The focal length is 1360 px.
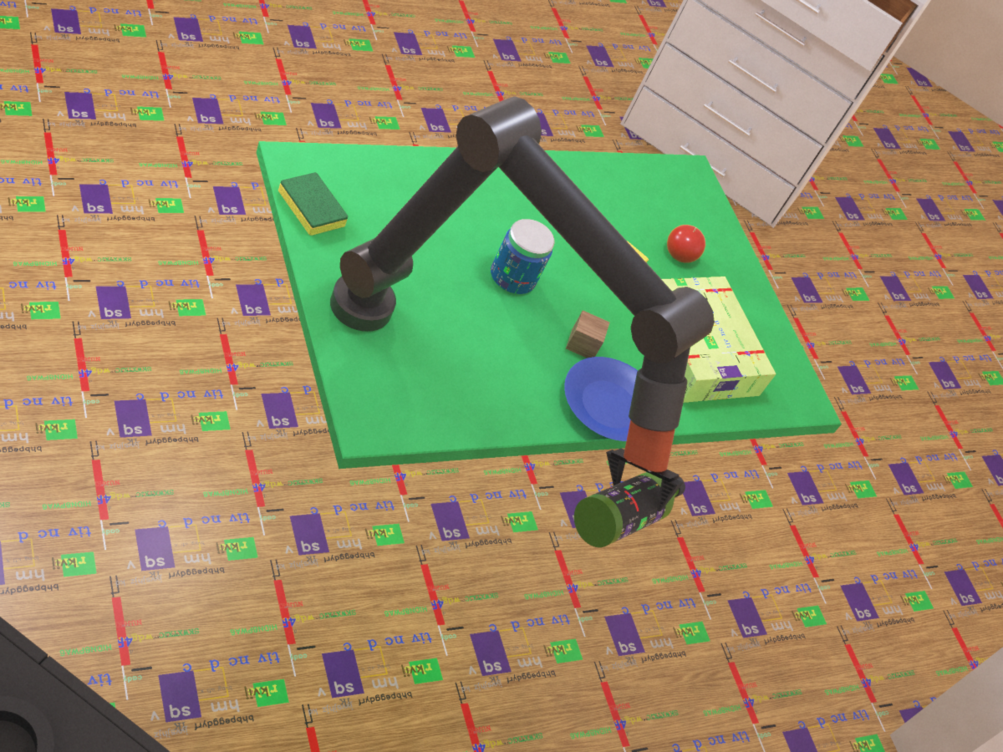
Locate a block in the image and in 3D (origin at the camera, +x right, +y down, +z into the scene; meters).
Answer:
(588, 335), at (0.137, -0.064, 2.153)

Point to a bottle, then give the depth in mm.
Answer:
[621,510], 1767 mm

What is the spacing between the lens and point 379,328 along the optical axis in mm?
2080

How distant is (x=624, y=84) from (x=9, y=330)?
206.0 centimetres

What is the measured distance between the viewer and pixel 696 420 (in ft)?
7.16

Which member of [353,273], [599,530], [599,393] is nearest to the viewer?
[599,530]

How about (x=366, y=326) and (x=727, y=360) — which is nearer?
(x=366, y=326)

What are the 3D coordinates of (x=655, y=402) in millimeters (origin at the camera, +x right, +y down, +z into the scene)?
(199, 34, 1758)

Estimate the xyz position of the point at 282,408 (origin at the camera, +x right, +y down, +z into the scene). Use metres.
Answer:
(-0.484, 0.071, 3.009)

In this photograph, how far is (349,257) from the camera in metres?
2.00

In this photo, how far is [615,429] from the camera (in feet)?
6.91

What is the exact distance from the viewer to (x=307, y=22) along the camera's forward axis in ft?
12.66

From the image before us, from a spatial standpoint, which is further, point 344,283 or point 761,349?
point 761,349

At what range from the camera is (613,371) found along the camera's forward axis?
2.17 meters

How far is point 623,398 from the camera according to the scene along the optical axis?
2156 mm

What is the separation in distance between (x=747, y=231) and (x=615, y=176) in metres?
1.50

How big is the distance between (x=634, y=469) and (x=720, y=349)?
1.05 metres

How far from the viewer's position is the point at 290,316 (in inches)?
125.09

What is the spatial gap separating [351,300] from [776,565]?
5.019ft
